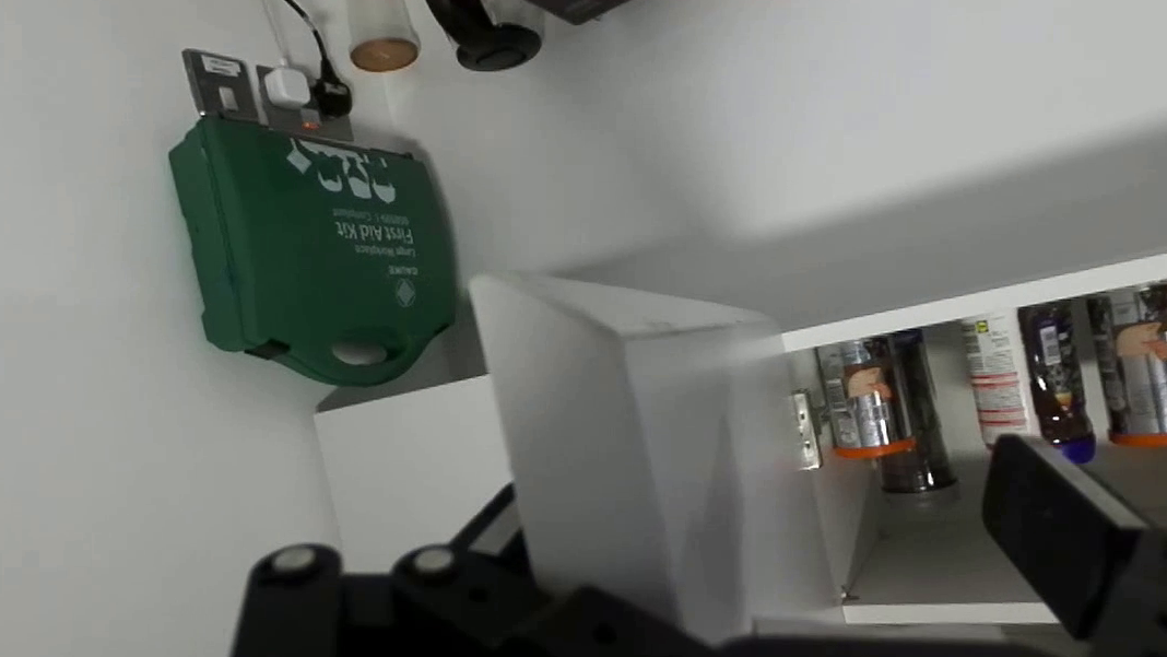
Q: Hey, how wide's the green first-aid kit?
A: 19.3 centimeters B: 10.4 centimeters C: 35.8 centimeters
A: C: 35.8 centimeters
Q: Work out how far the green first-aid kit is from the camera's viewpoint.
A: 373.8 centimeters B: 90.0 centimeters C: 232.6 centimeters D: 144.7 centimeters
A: B: 90.0 centimeters
